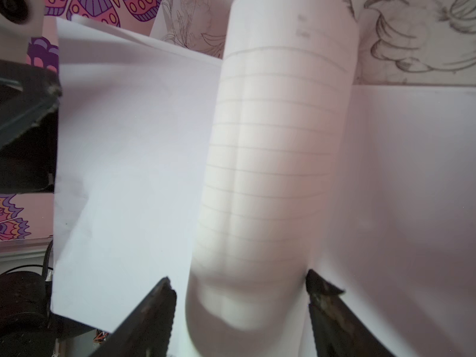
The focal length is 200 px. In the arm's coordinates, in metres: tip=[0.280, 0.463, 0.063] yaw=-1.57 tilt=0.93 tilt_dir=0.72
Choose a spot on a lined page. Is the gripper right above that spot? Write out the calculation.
Lined page: pixel (289, 61)
Spot straight below the gripper: (240, 289)
Gap right in the picture ≈ 0.037 m
Gap up in the picture ≈ 0.085 m
Picture right, in the arm's axes = (cos(yaw), sin(yaw)) = (cos(-1.57), sin(-1.57)) = (0.001, -1.000)
Picture up, in the arm's axes = (-sin(yaw), cos(yaw)) = (1.000, 0.001)
Move = gap right * picture right + gap up * picture up = 0.037 * (0.001, -1.000) + 0.085 * (1.000, 0.001) = (0.085, -0.037) m
New position = tip + move = (0.280, 0.463) + (0.085, -0.037) = (0.365, 0.426) m
Length of the move = sqrt(0.085^2 + (-0.037)^2) = 0.093 m
Lined up (within 0.02 m)? 0.093 >= 0.02, so no
